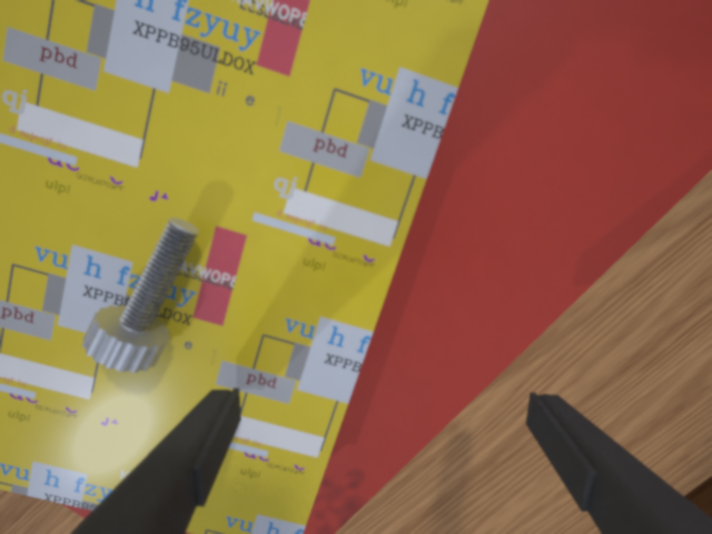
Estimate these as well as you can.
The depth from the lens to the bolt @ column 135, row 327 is 11 centimeters.
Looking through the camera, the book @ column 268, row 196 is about 12 centimeters away.
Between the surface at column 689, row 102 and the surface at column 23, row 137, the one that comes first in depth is the surface at column 23, row 137.
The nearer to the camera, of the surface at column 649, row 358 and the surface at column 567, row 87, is the surface at column 567, row 87.
